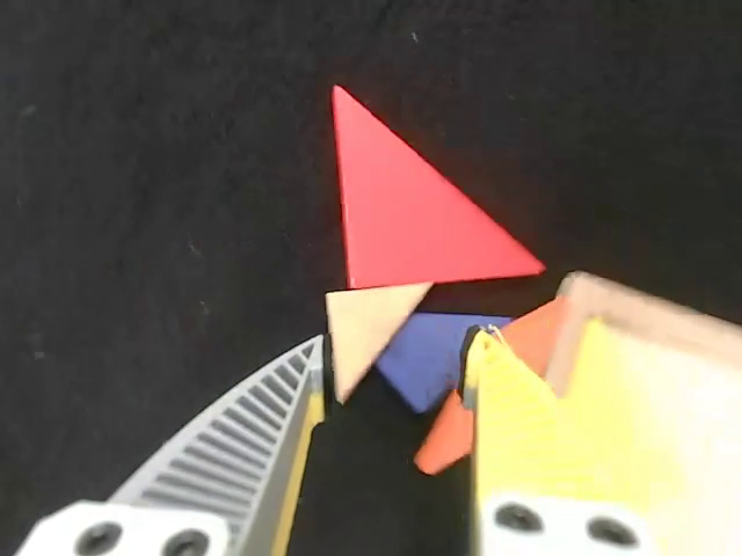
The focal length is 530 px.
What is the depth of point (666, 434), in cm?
19.6
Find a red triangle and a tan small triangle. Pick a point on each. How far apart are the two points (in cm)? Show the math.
Red triangle: at (413, 228), depth ≈ 17.4 cm
Tan small triangle: at (364, 317), depth ≈ 16.6 cm
Difference across the image ≈ 3.3 cm
Depth difference = 17.4 - 16.6 = 0.8 cm
Total distance = √(difference across the image² + depth difference²) = √(3.3² + 0.8²) = 3.4 cm
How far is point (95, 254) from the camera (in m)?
0.171
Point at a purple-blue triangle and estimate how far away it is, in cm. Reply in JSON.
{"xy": [421, 361], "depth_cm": 17.7}
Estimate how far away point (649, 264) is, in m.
0.195
